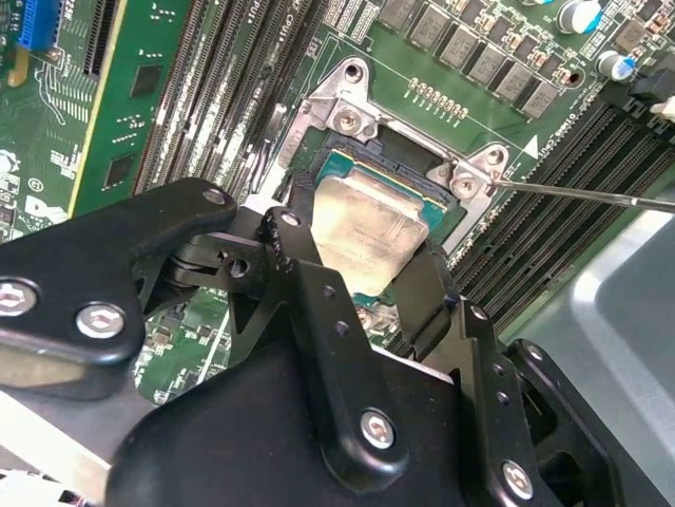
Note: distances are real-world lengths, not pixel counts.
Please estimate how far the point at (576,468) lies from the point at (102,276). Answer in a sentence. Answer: The point at (576,468) and the point at (102,276) sit about 10 centimetres from each other.
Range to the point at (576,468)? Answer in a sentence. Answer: The camera depth at the point at (576,468) is 9 centimetres.
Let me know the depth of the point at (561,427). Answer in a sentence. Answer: Relative to the camera, the point at (561,427) sits at a depth of 10 centimetres.
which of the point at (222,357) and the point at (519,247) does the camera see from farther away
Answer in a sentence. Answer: As for the point at (222,357) and the point at (519,247), the farther away is the point at (222,357).
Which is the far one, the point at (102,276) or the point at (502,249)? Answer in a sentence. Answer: Comparing how far the point at (102,276) and the point at (502,249) are from the camera, the farther is the point at (502,249).
